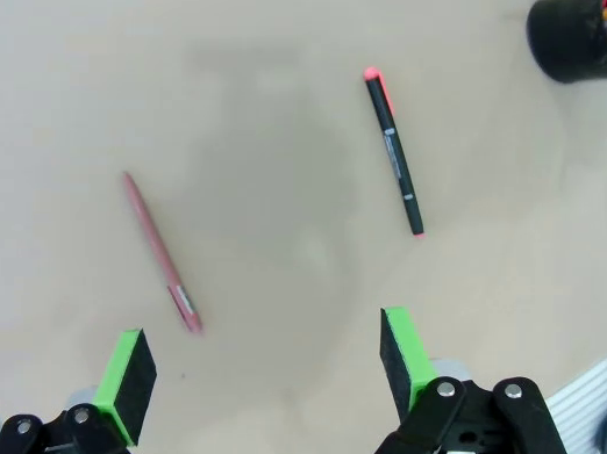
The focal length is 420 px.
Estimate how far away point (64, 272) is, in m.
0.334
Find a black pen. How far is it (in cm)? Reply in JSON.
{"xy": [394, 150], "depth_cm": 30.1}
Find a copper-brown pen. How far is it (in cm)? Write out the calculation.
Position in the image: (161, 256)
Endpoints: (123, 175), (197, 332)
Apparent span = sqrt((197 - 123)^2 + (332 - 175)^2) = 174 px
Actual span ≈ 14.1 cm
Depth = focal length * actual span / apparent span = 420 * 14.1 / 174 = 34.0 cm
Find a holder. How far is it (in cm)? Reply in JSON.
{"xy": [578, 35], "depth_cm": 22.5}
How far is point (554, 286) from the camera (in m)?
0.331
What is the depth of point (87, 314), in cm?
34.2
